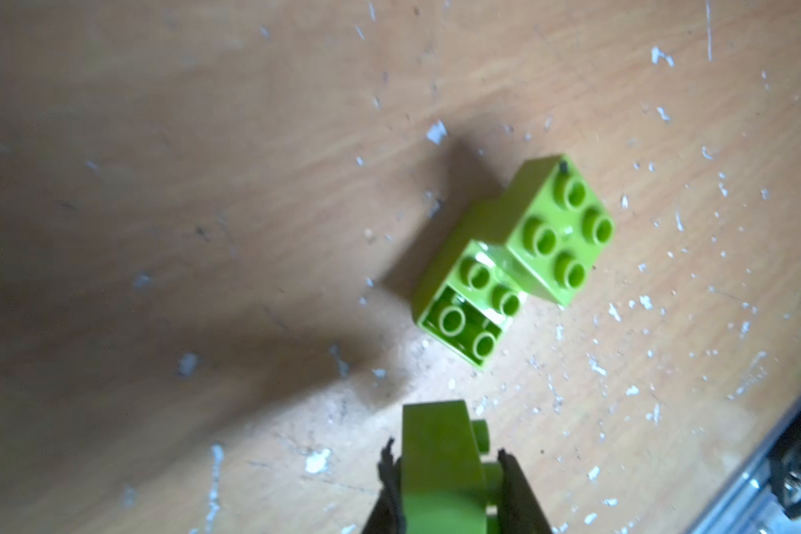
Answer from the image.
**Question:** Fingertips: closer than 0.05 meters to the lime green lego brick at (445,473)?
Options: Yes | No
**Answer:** Yes

